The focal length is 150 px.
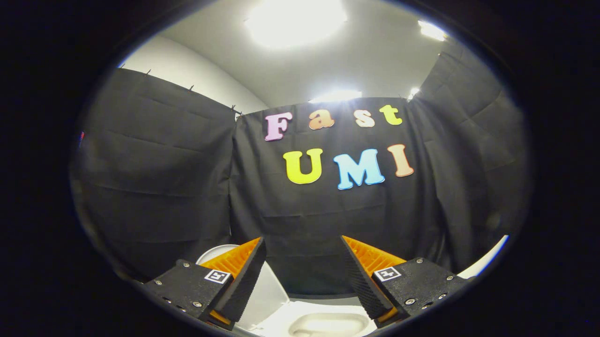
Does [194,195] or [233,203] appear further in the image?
[233,203]

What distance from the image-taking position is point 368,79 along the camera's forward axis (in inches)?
93.76

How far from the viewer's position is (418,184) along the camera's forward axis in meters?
0.974

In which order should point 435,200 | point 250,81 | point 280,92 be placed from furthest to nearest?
1. point 280,92
2. point 250,81
3. point 435,200

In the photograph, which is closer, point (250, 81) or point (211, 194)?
point (211, 194)

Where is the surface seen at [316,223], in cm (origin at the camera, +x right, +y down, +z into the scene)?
(8.4, 39.9, 105.9)

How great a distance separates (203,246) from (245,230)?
0.378 metres

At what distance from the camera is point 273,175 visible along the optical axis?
123.4 cm

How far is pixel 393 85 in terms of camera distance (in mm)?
2374

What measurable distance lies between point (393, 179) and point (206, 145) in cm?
155.5

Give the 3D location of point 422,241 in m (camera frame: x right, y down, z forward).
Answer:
(0.941, 0.615, 0.844)

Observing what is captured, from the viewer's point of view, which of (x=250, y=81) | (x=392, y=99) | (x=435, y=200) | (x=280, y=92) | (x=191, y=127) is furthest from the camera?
(x=280, y=92)

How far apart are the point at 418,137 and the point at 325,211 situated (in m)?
1.099

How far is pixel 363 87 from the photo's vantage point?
8.745 feet

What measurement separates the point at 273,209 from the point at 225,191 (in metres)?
0.441

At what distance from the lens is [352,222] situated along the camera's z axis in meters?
1.009

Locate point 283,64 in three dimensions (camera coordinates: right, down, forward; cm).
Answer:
(-40.4, -240.3, 217.5)

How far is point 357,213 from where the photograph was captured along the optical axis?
102.2cm

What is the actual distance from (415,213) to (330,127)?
1.122 m

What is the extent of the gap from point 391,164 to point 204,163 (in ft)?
4.911

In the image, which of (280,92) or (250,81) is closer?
(250,81)

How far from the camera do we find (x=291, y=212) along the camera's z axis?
1.114 metres

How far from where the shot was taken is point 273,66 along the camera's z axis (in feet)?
7.220
